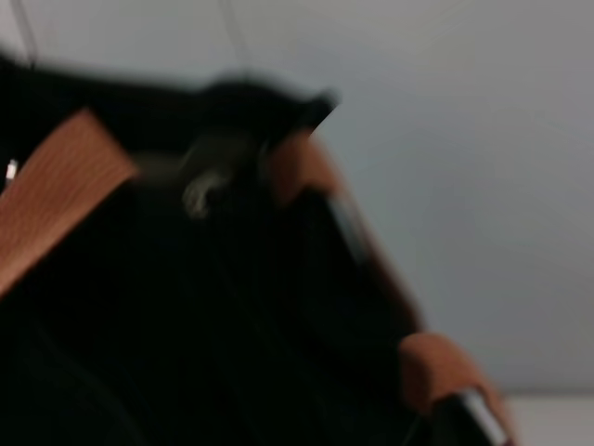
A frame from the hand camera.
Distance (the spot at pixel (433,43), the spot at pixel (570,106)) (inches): 4.8
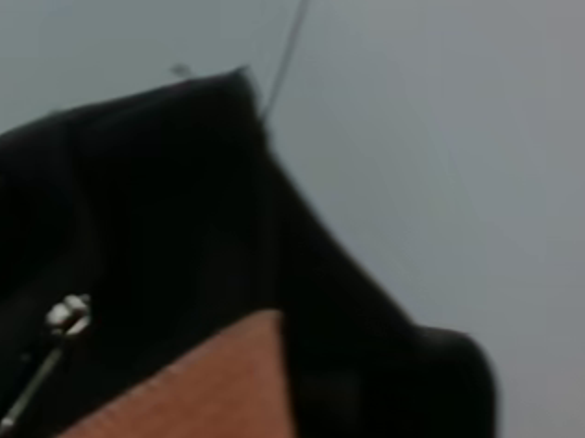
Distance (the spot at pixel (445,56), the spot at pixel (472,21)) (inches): 1.0
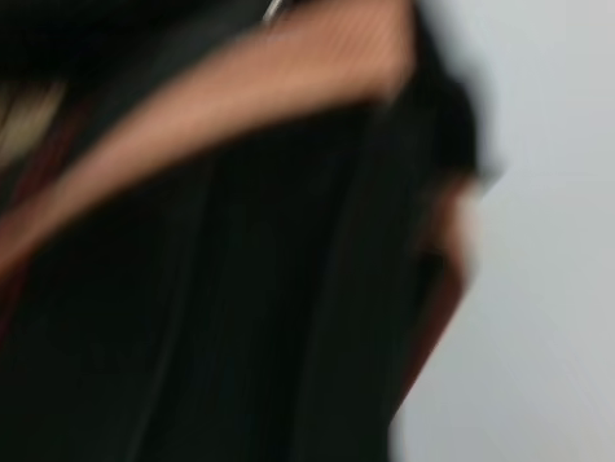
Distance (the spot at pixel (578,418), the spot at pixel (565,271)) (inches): 3.7
